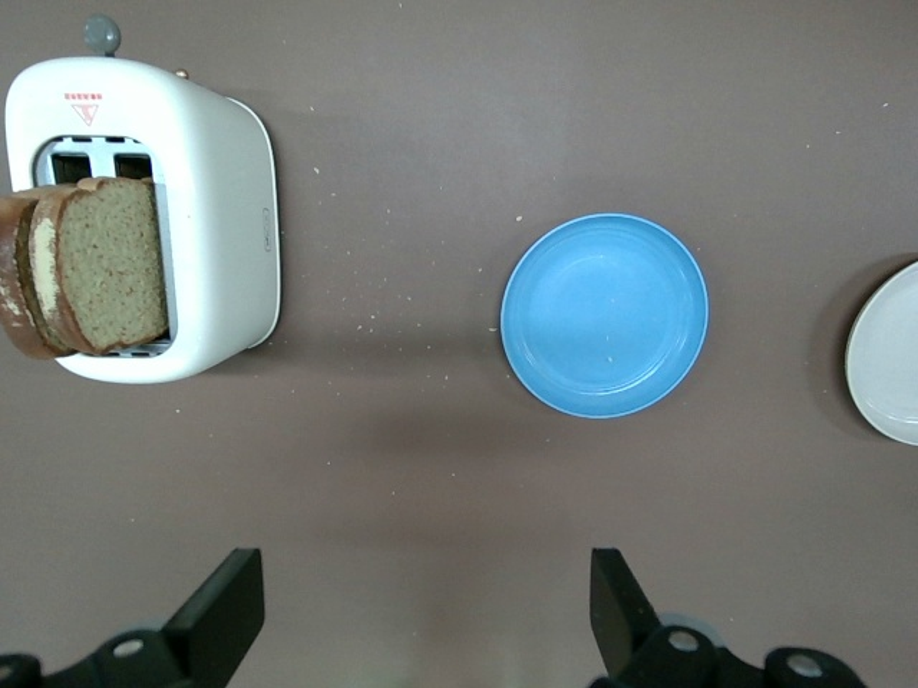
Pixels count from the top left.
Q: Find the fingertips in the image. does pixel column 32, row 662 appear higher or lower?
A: lower
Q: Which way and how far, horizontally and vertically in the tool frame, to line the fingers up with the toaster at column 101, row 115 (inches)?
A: 9.0 in left, then 7.8 in up
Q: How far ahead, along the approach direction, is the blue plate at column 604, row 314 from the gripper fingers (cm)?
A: 39.0 cm
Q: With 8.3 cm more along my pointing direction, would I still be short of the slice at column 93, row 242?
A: yep
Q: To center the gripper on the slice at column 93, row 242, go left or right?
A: left
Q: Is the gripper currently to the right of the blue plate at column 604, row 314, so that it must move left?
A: nope
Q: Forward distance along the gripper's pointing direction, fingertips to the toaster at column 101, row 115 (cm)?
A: 21.4 cm
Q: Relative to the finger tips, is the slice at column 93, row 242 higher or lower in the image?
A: higher
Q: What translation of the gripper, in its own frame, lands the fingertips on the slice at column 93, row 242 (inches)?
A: 8.5 in left, then 4.4 in up, then 7.1 in forward
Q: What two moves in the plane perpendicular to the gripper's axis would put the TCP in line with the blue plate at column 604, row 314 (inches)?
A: 5.8 in right, then 2.5 in up
